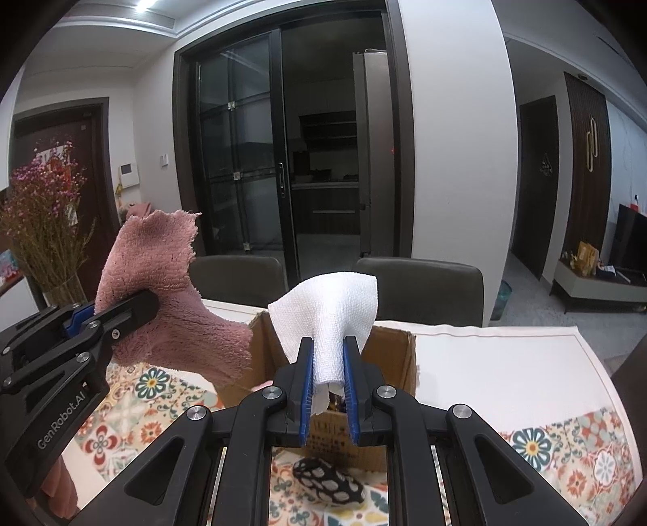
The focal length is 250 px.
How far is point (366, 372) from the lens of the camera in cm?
8.9

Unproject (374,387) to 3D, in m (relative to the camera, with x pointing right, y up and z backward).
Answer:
(0.016, -0.038, -0.080)

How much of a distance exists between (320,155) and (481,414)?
140.79 inches

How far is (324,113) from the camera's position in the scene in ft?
9.216

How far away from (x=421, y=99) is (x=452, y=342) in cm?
113.4

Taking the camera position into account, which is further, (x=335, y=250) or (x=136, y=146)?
(x=335, y=250)

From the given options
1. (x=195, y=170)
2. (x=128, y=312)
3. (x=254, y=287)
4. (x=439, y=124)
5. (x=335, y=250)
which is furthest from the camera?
(x=335, y=250)

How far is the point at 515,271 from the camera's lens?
7.525ft

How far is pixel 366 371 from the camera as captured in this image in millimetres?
90

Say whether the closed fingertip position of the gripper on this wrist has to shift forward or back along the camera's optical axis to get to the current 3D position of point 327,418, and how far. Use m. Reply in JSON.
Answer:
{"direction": "forward", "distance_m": 0.086}

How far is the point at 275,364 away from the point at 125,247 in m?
0.357

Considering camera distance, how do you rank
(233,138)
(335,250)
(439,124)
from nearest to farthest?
(439,124) → (233,138) → (335,250)

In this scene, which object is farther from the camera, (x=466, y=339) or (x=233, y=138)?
(x=233, y=138)

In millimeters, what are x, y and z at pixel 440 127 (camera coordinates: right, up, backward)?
(558, 748, -977)

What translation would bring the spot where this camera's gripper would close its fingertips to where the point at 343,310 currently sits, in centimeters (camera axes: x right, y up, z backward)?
(0.8, 1.9, -0.8)

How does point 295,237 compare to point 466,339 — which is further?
point 295,237

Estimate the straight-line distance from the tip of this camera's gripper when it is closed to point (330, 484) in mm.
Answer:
206

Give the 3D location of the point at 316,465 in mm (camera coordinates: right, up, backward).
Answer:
(-12, -199, -212)

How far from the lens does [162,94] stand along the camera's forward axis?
45.30 inches

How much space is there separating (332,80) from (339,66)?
0.312 metres

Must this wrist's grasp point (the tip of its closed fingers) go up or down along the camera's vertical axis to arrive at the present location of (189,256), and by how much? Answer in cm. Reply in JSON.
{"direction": "up", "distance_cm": 4.9}

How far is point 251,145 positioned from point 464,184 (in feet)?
4.136

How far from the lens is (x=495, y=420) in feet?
0.970

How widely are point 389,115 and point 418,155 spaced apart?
36.3cm

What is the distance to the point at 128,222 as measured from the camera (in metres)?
0.106

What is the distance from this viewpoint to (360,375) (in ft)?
0.275

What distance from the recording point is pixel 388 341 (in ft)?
1.075
